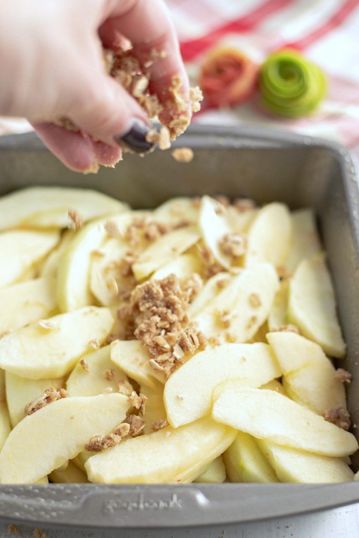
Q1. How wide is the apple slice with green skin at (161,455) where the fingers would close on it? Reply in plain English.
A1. I'd say 0.022 m.

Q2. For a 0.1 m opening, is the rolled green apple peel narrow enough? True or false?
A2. True

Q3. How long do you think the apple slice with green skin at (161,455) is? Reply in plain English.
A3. close to 0.063 m

